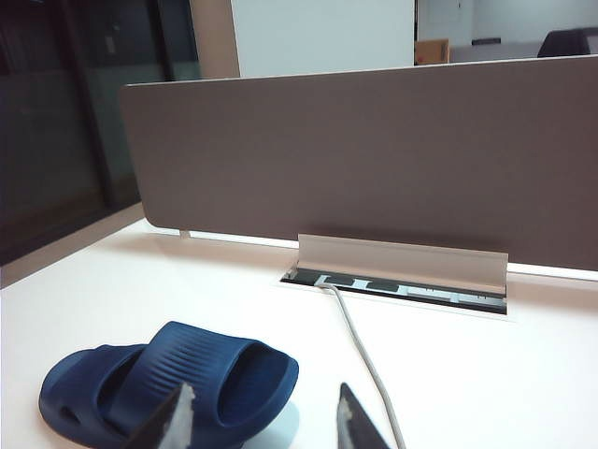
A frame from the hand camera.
[INFO] the table at (468, 373) distance from viewpoint: 1.7 feet
[INFO] the spot at pixel (255, 54) distance from viewpoint: 6.9 feet
[INFO] the spot at pixel (363, 36) distance from viewpoint: 7.1 feet
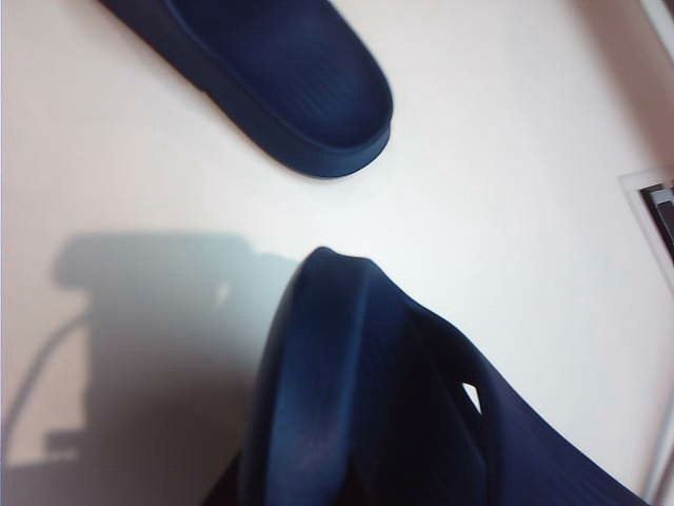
[INFO] the spot at pixel (165, 218) distance from viewpoint: 0.8 feet
[INFO] the spot at pixel (636, 466) distance from viewpoint: 0.9 feet
[INFO] the spot at pixel (39, 210) distance from viewpoint: 0.7 feet
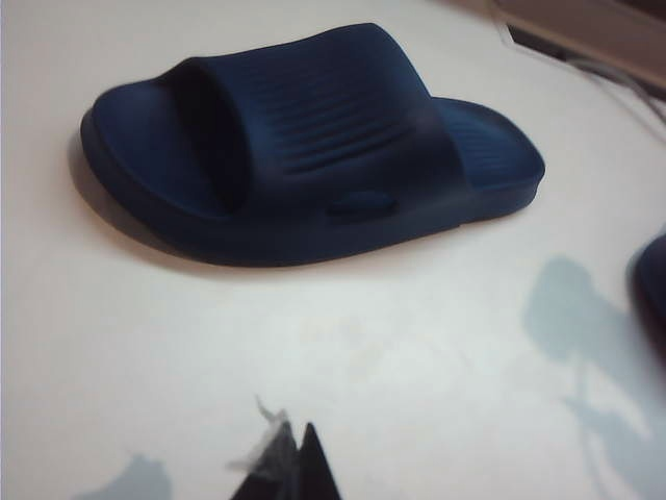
[INFO] the slipper at (312, 146) distance from viewpoint: 0.7 feet
[INFO] the spot at pixel (248, 335) distance from viewpoint: 0.6 feet
[INFO] the spot at pixel (331, 449) distance from viewpoint: 0.6 feet
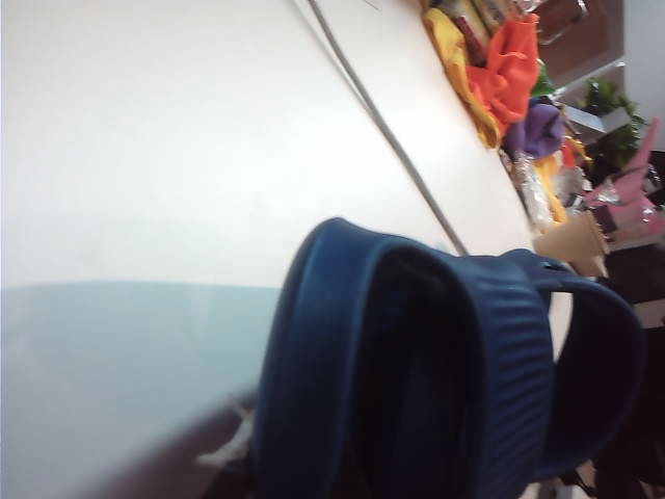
[INFO] the spot at pixel (23, 147) distance from viewpoint: 0.6 feet
[INFO] the slipper at (416, 386) distance from viewpoint: 0.4 feet
[INFO] the spot at pixel (527, 53) distance from viewpoint: 2.6 feet
